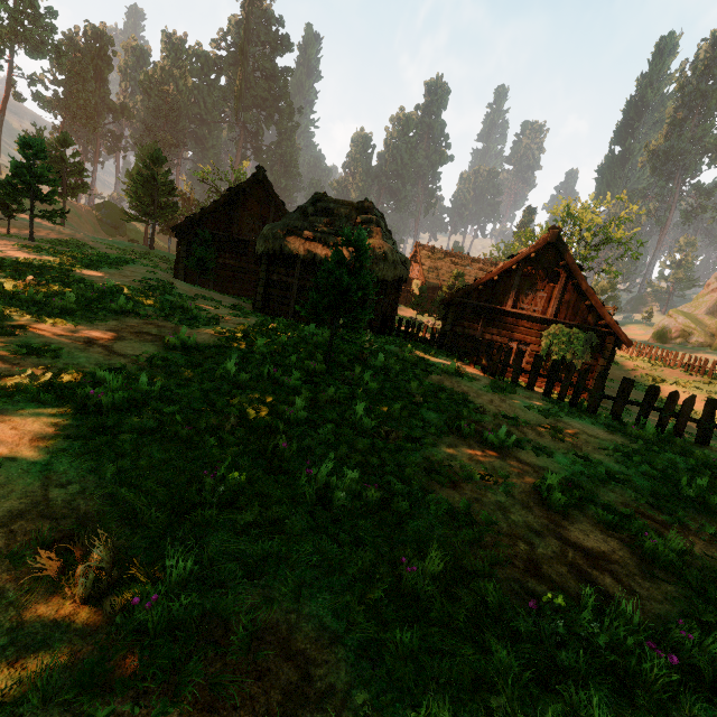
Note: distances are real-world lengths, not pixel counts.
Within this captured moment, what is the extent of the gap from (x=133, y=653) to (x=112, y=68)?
3636 inches

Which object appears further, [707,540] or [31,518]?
[707,540]

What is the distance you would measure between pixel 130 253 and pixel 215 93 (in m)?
65.7

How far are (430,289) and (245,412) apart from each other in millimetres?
39459

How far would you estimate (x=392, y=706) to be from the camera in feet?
7.74

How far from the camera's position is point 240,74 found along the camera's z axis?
68125mm

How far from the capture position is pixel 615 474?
676cm

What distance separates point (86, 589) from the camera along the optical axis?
255 centimetres

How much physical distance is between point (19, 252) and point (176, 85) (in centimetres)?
7707

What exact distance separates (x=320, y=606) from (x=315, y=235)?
16.0m

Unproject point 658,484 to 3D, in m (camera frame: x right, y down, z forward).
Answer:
(5.52, 2.32, 6.61)

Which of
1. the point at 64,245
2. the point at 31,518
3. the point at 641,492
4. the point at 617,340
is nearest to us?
the point at 31,518

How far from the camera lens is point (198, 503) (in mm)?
3686

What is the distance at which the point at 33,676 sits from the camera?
2.09 metres

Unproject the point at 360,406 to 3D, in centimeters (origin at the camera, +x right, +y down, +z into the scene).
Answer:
(3, 86, 648)

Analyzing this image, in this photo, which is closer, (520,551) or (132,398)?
(520,551)

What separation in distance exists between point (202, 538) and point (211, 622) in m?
0.89

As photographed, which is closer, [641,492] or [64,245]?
[641,492]

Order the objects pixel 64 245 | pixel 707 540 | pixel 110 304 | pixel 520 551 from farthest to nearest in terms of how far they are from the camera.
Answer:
pixel 64 245 → pixel 110 304 → pixel 707 540 → pixel 520 551

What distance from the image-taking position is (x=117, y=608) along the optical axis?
2.52 metres

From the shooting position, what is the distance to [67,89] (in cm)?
5522

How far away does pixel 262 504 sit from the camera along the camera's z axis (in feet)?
12.8

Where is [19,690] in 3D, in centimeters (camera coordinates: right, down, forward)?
(-191, 187, 202)
